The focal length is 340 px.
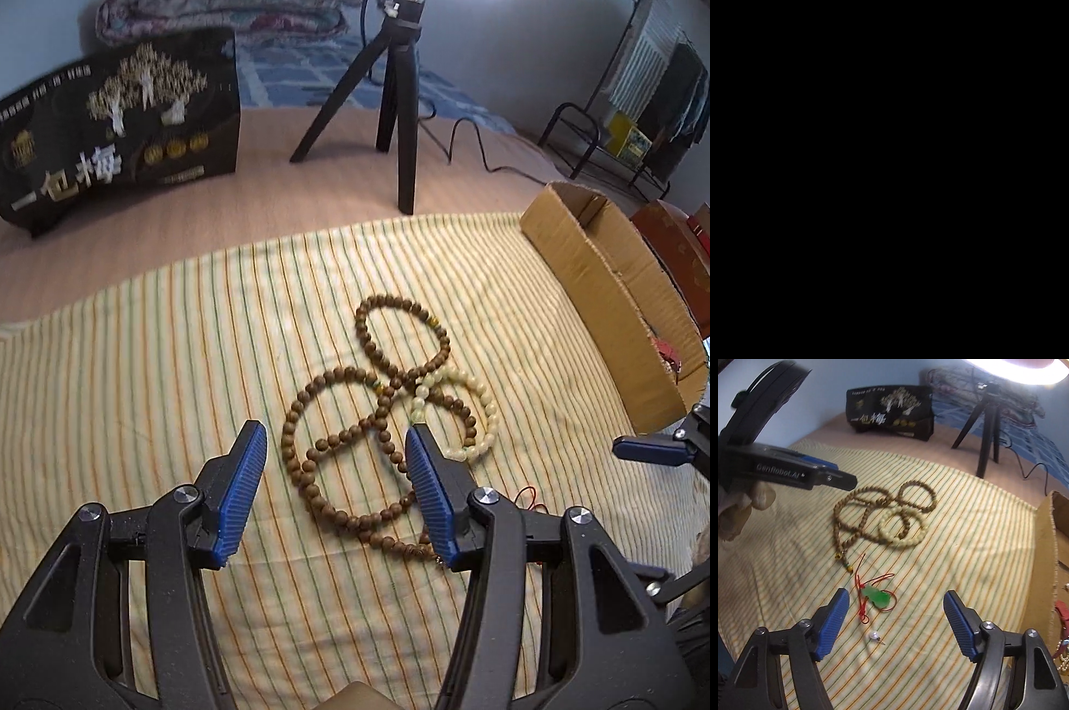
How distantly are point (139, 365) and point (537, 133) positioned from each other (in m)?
2.50

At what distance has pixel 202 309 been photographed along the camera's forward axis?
0.19m

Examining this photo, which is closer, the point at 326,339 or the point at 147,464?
the point at 147,464

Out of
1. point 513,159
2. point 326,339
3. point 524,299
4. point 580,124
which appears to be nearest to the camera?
point 326,339

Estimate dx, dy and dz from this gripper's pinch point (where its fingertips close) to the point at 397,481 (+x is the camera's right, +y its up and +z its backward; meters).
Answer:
(0.032, -0.037, -0.039)

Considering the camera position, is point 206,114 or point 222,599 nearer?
point 222,599

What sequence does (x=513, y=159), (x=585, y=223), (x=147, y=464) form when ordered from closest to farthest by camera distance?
(x=147, y=464) → (x=585, y=223) → (x=513, y=159)

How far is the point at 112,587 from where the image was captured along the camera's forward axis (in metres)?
0.05

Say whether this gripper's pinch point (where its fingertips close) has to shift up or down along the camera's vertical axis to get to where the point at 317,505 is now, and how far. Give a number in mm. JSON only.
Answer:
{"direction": "down", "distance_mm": 42}

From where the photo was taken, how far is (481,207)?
1.063ft

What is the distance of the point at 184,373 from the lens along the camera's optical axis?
6.73 inches

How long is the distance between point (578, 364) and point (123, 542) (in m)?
0.31

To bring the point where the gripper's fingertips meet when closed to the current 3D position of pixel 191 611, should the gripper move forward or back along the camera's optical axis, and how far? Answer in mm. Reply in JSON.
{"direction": "back", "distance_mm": 90}

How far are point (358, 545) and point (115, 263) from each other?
245 mm

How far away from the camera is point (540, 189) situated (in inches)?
15.75

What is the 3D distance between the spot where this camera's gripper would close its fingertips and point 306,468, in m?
0.04

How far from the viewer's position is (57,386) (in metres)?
0.14

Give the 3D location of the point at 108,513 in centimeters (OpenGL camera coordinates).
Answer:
(-6.2, -4.2, -6.2)

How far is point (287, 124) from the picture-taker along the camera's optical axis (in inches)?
13.20

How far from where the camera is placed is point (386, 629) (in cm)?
13.0

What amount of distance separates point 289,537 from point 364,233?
8.43 inches

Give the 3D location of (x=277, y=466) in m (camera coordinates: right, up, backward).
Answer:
(-0.038, -0.057, -0.161)

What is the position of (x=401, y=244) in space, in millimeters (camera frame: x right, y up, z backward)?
(38, 87, -256)

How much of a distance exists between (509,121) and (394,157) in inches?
77.05

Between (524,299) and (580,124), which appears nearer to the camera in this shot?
(524,299)

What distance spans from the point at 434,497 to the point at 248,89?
0.61 metres

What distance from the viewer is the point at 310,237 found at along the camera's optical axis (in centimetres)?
23.5
